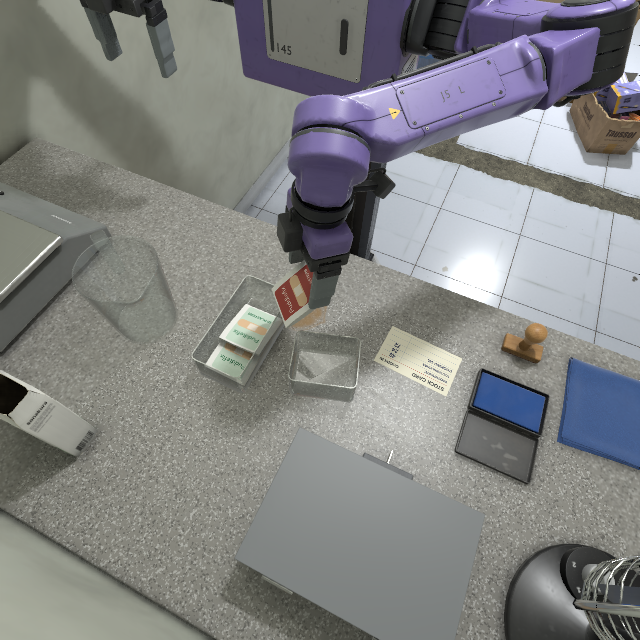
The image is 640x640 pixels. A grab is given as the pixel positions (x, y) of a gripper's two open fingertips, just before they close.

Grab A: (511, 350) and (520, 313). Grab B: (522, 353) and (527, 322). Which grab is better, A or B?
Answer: B

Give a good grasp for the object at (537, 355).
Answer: [[518, 326], [545, 351]]

